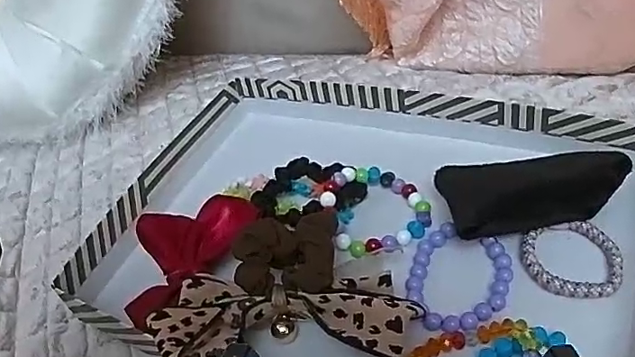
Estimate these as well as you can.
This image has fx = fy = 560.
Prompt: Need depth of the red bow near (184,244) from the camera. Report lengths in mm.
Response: The red bow near (184,244) sits about 320 mm away.

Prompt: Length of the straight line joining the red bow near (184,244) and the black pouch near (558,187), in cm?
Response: Roughly 22.2 cm in a straight line.

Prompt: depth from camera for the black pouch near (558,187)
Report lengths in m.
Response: It's roughly 0.300 m from the lens.

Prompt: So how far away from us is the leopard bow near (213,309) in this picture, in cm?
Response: Around 27.8 cm.

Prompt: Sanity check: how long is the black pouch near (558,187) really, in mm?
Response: My estimate is 101 mm.

